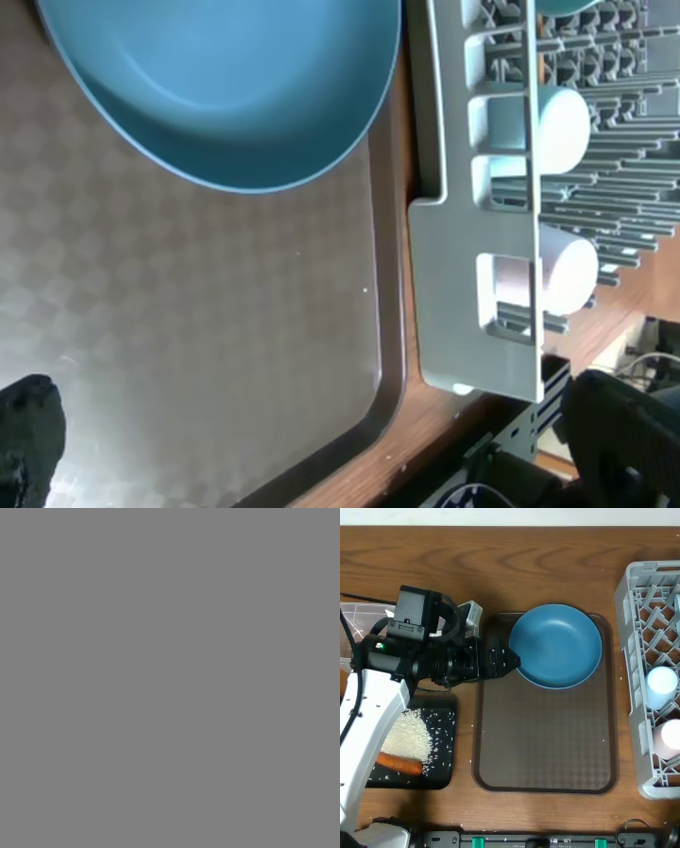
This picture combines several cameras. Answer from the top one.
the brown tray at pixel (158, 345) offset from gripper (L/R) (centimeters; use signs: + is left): 7.9
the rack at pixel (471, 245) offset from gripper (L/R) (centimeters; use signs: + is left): -11.7
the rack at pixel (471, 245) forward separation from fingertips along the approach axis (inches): 10.4
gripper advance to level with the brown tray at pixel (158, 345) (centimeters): 15.3
